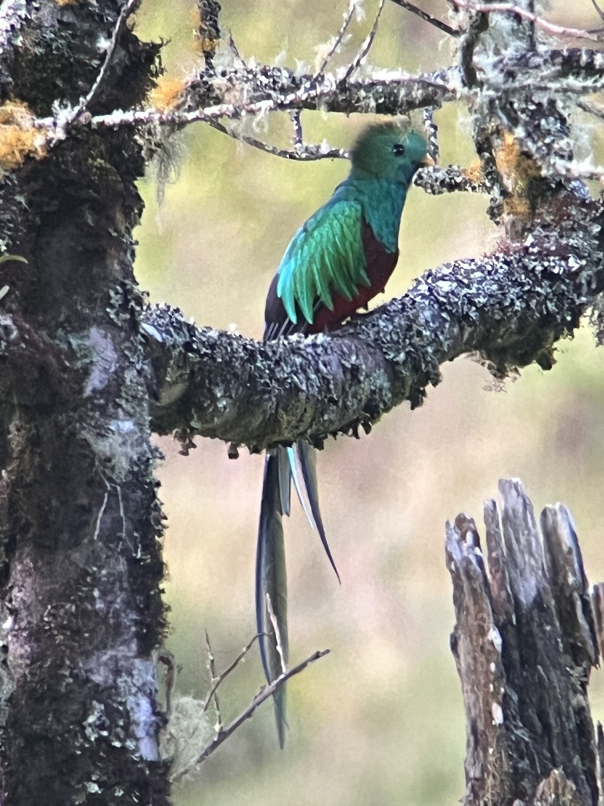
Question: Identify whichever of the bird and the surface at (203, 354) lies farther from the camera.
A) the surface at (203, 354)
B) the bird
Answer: B

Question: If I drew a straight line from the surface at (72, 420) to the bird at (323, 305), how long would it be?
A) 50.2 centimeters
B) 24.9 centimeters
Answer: A

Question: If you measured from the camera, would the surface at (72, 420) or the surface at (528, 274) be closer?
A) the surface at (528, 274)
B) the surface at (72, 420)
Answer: B

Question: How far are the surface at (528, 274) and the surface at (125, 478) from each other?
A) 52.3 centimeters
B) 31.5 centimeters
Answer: A

